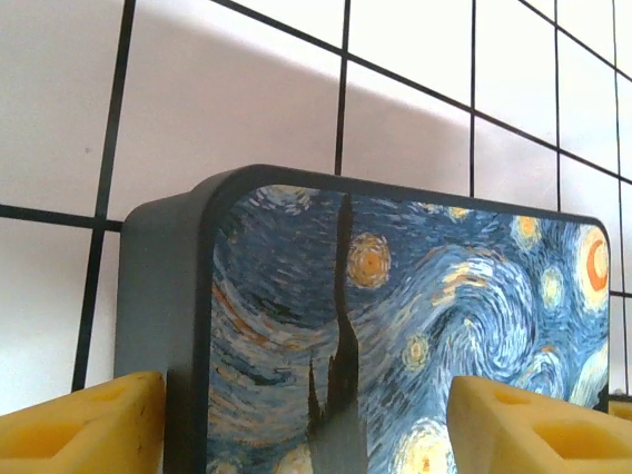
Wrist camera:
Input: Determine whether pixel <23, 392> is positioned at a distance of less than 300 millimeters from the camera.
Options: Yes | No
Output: Yes
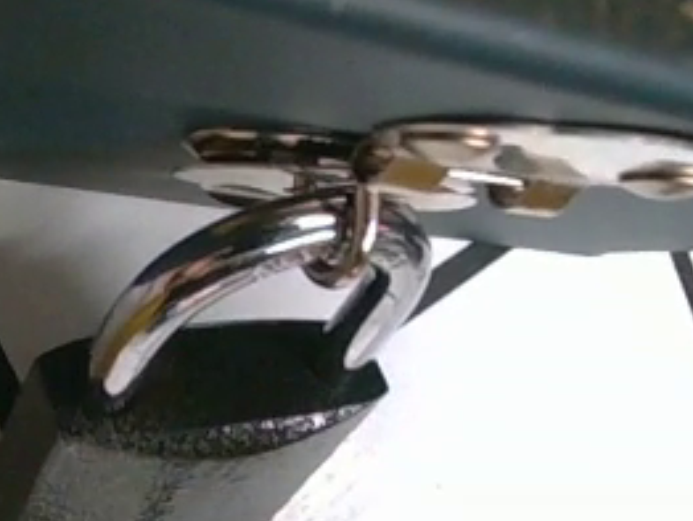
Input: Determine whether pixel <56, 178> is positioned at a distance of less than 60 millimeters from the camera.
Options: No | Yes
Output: No
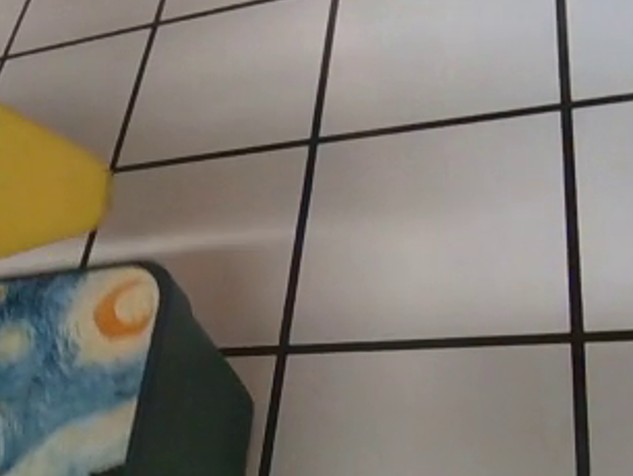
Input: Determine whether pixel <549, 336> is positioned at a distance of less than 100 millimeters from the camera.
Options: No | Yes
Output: No
